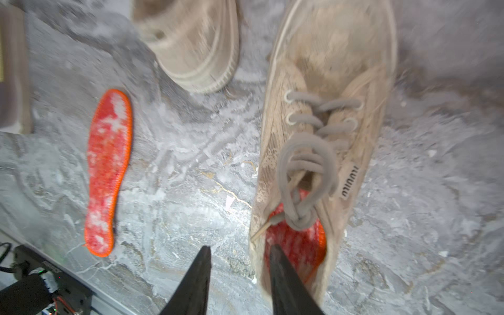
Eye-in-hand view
Does moving the orange insole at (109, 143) leftward, as the camera sees it, eat into the gap between it and the beige shoe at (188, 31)?
no
For the orange insole and the beige shoe to be equally far from the camera by moving only the orange insole, should the orange insole go toward the camera or away from the camera?
toward the camera
A laser rangefinder at the camera fires one pulse that strikes both the orange insole and the beige shoe. Does the reflection off the orange insole come back later?
yes
With image x growing to the right, if the target is the beige shoe and the gripper is at the orange insole, is the error (target x minus gripper x) negative or positive?
positive
